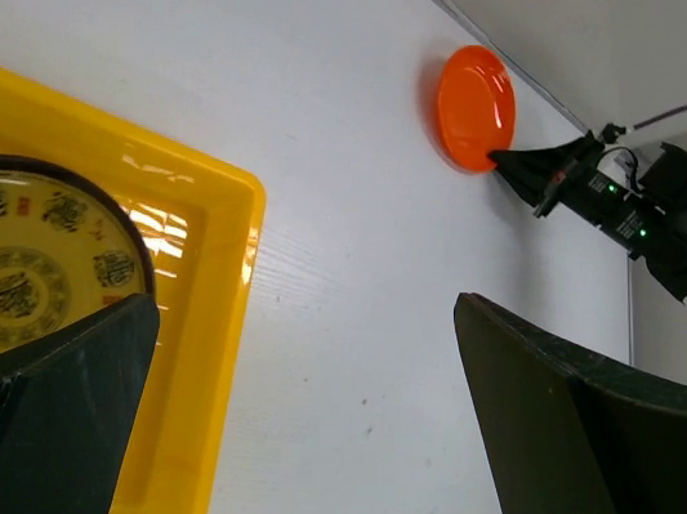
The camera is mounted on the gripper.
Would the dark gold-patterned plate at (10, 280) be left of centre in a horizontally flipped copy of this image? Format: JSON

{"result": "no"}

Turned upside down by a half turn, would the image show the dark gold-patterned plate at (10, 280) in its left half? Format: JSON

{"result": "no"}

